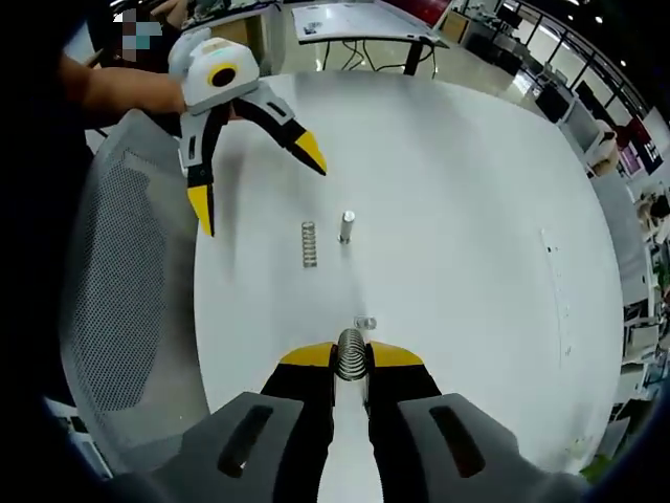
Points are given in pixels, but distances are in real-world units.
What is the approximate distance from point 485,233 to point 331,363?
301mm

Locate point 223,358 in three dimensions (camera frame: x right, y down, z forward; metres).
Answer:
(-0.139, 0.129, 0.207)

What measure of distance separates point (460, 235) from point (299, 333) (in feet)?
0.796

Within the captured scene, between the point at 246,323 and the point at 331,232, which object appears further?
the point at 331,232

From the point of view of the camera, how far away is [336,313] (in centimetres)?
23.5

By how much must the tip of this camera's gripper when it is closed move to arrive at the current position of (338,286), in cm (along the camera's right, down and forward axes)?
(-0.9, -1.8, 12.0)

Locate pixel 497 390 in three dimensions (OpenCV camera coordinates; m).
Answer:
(0.217, 0.202, 0.207)

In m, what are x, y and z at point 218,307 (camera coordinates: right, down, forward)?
(-0.148, 0.071, 0.226)

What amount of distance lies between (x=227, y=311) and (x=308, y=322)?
97 millimetres

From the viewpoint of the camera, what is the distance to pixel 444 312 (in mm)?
242

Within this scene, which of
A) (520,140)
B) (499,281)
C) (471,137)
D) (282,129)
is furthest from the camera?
(520,140)

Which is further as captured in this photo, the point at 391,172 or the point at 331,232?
the point at 391,172

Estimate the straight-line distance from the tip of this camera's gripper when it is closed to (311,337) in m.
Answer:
0.112

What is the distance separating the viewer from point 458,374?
216 millimetres

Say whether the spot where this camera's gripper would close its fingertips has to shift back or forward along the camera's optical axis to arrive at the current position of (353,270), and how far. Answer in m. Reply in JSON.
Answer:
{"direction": "forward", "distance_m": 0.127}

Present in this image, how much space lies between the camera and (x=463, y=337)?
23.3 centimetres

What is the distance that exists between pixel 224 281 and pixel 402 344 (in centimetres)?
22.0

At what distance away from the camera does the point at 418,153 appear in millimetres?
324

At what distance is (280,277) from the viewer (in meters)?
0.244

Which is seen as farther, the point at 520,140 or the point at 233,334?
the point at 520,140

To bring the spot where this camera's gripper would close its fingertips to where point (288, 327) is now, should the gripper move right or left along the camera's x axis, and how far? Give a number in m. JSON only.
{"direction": "left", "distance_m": 0.064}

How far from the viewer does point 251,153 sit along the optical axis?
0.302 m

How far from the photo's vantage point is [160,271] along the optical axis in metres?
0.213

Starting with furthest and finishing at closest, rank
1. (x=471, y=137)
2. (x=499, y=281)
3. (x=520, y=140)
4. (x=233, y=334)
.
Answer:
1. (x=520, y=140)
2. (x=471, y=137)
3. (x=499, y=281)
4. (x=233, y=334)

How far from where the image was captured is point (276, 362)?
21.2cm

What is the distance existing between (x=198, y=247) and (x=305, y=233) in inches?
5.82

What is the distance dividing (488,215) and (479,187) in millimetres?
54
